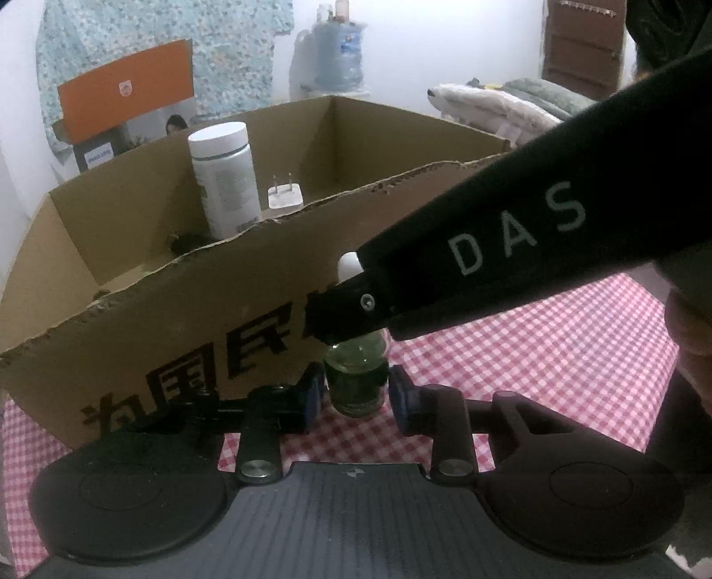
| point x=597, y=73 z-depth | 63.9 inches |
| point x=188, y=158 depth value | 9.6 inches |
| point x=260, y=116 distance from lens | 10.2 inches |
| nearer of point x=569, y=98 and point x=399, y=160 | point x=399, y=160 |
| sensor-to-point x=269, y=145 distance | 11.1 inches |
